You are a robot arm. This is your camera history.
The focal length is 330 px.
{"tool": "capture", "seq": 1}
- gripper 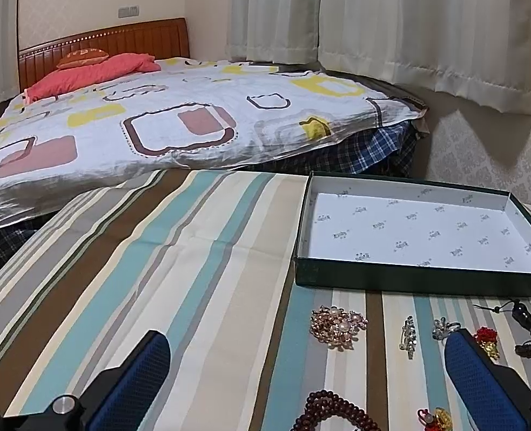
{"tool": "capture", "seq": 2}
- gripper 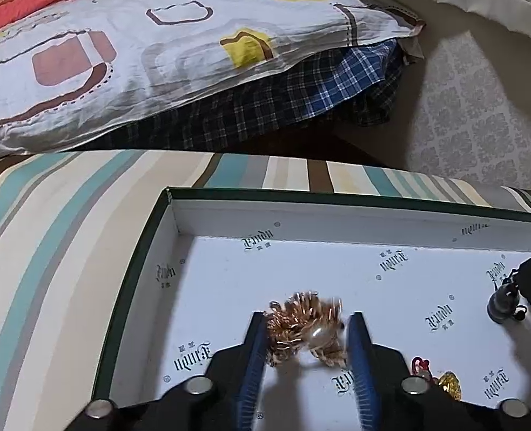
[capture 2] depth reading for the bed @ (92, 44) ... 41.5 cm
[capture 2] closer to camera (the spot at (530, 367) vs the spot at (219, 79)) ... The spot at (530, 367)
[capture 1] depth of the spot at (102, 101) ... 101.9 cm
